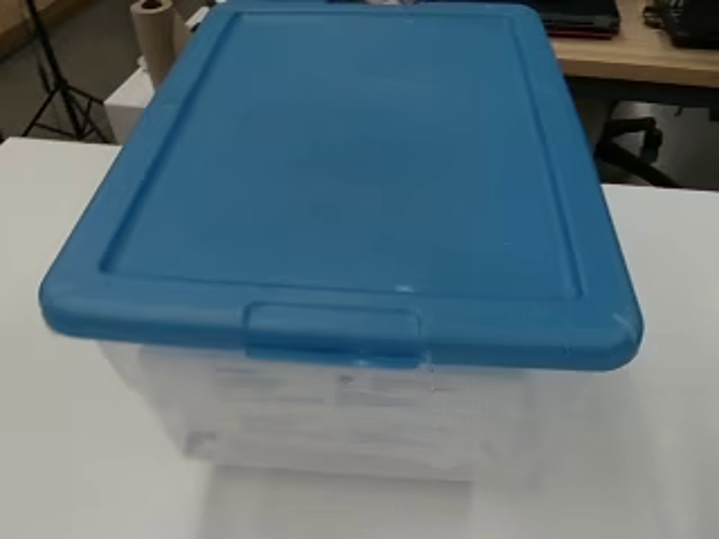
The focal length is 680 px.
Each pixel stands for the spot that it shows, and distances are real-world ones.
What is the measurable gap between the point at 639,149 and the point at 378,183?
193.4 cm

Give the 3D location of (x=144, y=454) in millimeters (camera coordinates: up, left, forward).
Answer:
(-139, 162, 512)

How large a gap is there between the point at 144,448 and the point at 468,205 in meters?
0.30

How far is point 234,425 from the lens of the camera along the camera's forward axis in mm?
441

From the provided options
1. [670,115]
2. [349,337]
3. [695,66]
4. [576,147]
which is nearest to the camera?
[349,337]

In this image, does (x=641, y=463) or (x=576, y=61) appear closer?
(x=641, y=463)

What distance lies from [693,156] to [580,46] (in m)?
1.14

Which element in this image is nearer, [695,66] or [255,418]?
[255,418]

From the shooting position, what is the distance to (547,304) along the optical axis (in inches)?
13.17

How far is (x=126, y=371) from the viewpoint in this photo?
397 mm

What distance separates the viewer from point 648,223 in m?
0.69

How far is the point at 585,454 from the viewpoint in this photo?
505 mm

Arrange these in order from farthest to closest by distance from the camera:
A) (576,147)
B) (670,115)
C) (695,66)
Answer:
(670,115) → (695,66) → (576,147)

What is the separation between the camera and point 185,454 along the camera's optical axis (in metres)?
0.48

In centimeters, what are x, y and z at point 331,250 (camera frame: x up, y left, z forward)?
(1.1, 1.8, 39.4)

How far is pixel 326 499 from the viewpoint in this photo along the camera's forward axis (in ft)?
1.59

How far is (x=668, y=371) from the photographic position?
22.01 inches

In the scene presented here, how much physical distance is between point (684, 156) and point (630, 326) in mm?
1984

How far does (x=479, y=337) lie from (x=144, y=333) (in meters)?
0.16

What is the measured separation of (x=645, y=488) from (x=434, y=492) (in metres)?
0.15

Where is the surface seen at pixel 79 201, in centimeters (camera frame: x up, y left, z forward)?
(7.4, 30.6, 74.3)

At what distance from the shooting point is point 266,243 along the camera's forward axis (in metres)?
0.39

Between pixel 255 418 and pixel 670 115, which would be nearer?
pixel 255 418
